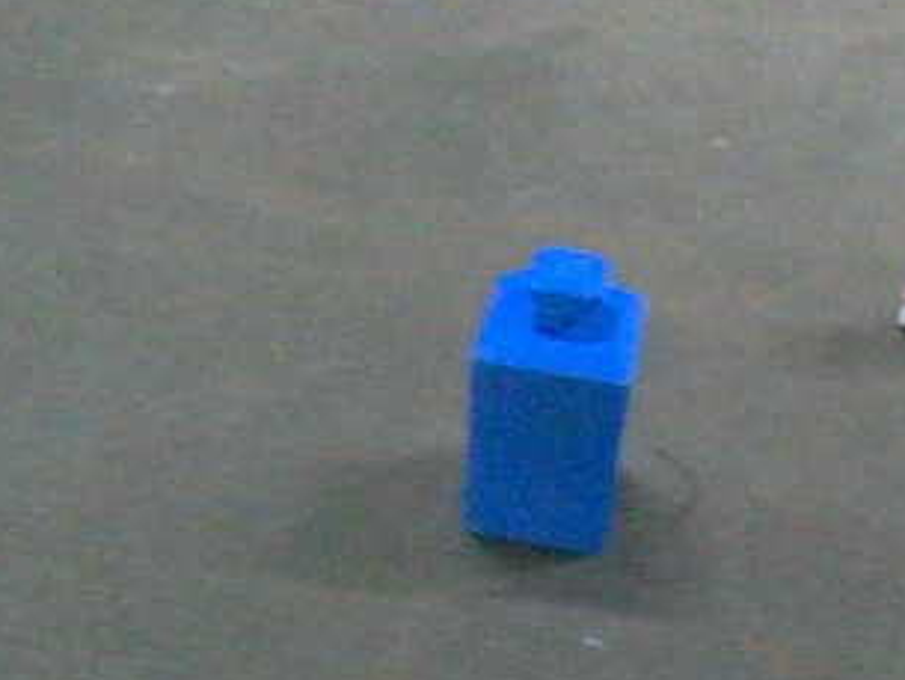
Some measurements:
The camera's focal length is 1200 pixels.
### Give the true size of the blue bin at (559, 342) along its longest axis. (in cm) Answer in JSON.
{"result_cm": 9.3}

